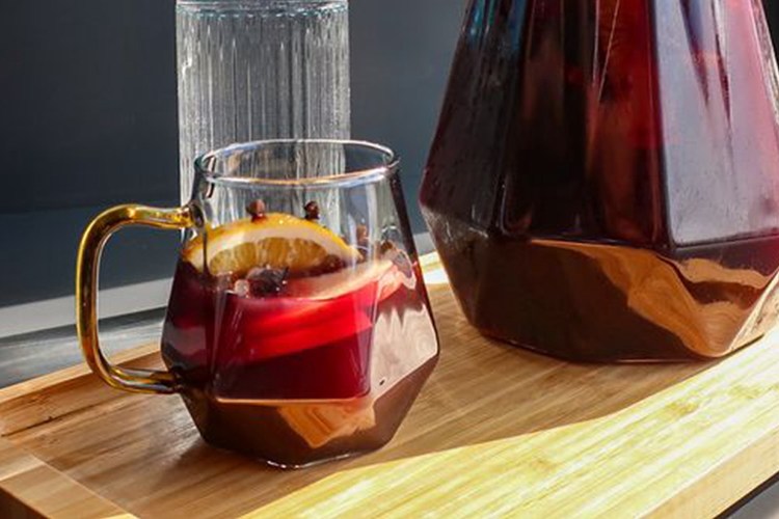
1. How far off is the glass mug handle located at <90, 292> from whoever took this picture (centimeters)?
66.2
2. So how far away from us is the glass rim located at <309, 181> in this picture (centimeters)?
65.5
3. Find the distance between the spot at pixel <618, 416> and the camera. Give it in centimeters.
71.3
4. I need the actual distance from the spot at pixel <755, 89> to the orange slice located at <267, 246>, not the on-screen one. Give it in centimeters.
21.6
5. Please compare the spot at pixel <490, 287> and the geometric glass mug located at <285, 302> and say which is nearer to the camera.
geometric glass mug located at <285, 302>
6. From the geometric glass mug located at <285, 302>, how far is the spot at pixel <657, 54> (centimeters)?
18.1
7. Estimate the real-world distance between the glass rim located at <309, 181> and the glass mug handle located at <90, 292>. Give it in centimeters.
8.2
